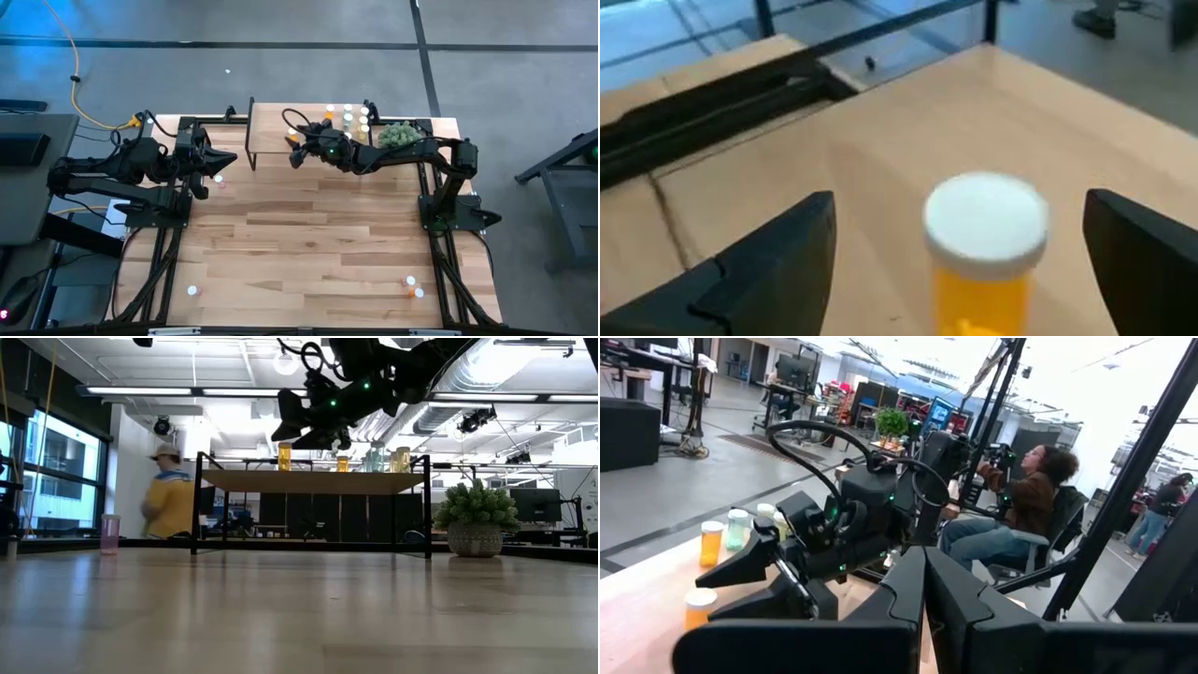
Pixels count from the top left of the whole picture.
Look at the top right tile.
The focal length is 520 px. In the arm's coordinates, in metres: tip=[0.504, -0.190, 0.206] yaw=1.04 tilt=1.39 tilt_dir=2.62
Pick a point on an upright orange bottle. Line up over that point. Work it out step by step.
Upright orange bottle: pixel (981, 286)
Where the gripper would land: (969, 215)
Offset right in the image: about 0.002 m
Offset up in the image: about -0.008 m
Image right, in the arm's axes = (cos(yaw), sin(yaw)) = (cos(1.04), sin(1.04)) = (0.506, 0.862)
Image up, in the arm's axes = (-sin(yaw), cos(yaw)) = (-0.862, 0.506)
Move = offset right * image right + offset up * image up = 0.002 * (0.506, 0.862) + (-0.008) * (-0.862, 0.506) = (0.008, -0.002) m
Target = tip + move = (0.504, -0.190) + (0.008, -0.002) = (0.512, -0.192) m
Distance to move = sqrt(0.008^2 + (-0.002)^2) = 0.008 m
Already lined up (within 0.02 m)? 0.008 < 0.02, so yes
